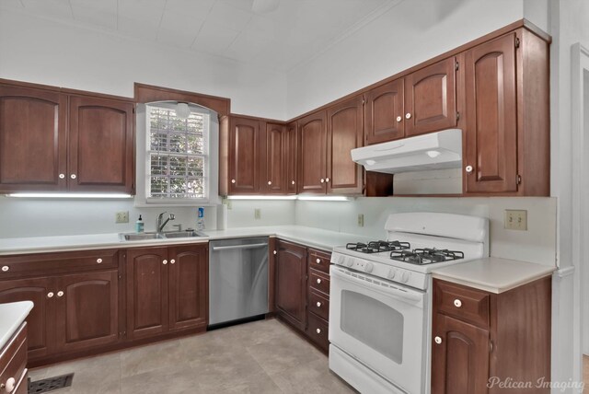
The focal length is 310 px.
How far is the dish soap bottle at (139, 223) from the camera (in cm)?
312.7
